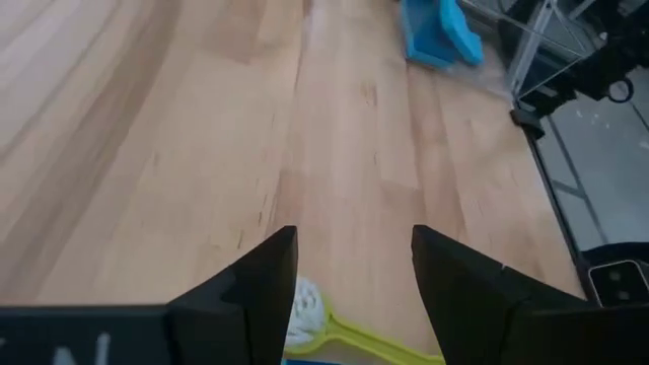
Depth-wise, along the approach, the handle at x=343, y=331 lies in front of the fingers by 5.3 cm.
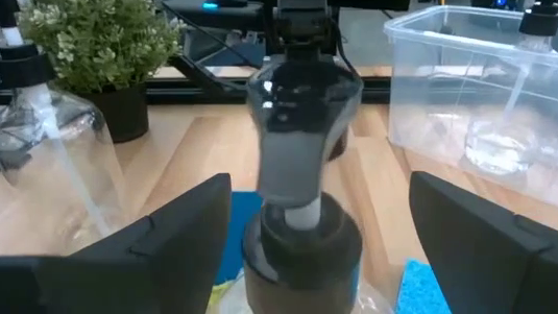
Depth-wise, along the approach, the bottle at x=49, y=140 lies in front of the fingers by 12.2 cm.
